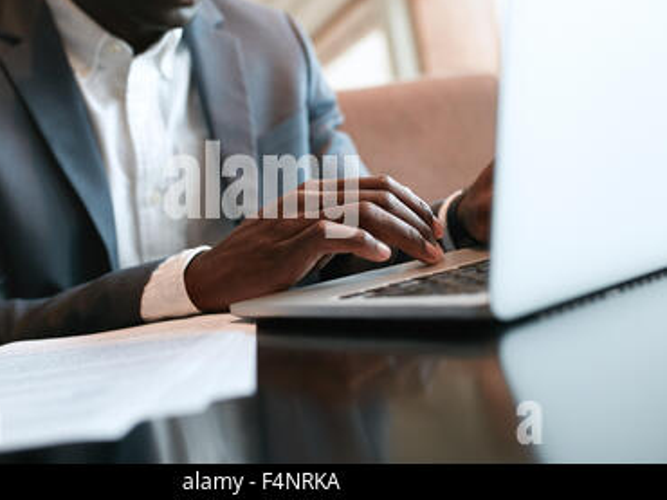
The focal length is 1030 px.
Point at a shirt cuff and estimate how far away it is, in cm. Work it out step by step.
Location: (170, 289)
Endpoints: (150, 322), (190, 250)
Apparent size = √((190 − 150)² + (322 − 250)²) = 82 px
True size ≈ 8.2 cm
Depth = focal length × true size / apparent size = 1030 × 8.2 / 82 = 103.0 cm
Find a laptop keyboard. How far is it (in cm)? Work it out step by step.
Location: (435, 284)
Endpoints: (341, 298), (489, 275)
Apparent size = √((489 − 341)² + (298 − 275)²) = 150 px
True size ≈ 12.3 cm
Depth = focal length × true size / apparent size = 1030 × 12.3 / 150 = 84.5 cm
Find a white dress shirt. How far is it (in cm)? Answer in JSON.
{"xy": [137, 138], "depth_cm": 139.5}
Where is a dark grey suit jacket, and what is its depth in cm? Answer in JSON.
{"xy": [40, 166], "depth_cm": 128.4}
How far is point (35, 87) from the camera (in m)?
1.306
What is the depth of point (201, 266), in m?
1.029
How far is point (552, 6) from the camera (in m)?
0.746
